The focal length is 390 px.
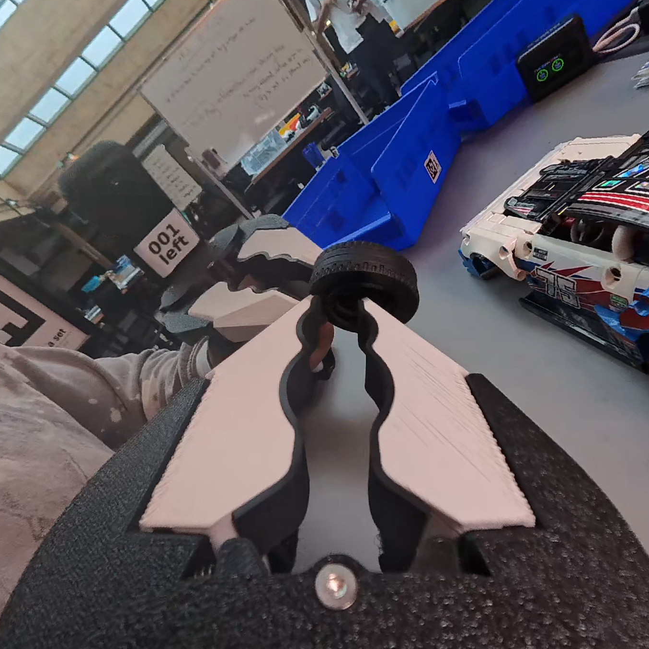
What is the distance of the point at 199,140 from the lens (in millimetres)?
2321

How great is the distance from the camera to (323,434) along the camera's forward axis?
1.066 ft

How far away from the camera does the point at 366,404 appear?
0.313 meters

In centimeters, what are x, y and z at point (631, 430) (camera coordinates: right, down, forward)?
(14.1, 4.9, 16.7)

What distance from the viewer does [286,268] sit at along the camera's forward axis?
195 mm

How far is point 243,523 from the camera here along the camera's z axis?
0.210ft

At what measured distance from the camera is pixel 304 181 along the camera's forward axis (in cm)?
335.8

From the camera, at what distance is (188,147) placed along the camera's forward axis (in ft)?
7.635

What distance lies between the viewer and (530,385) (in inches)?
8.64

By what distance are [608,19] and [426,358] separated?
70.5cm

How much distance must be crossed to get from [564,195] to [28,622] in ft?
0.954

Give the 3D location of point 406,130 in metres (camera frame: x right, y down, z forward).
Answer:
(0.101, -0.231, 0.467)

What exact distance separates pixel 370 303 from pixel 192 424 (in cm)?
6.7

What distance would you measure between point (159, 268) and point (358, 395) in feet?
0.599

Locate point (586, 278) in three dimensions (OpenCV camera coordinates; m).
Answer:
(0.137, -0.023, 0.194)

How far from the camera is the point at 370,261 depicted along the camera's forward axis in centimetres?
13.7
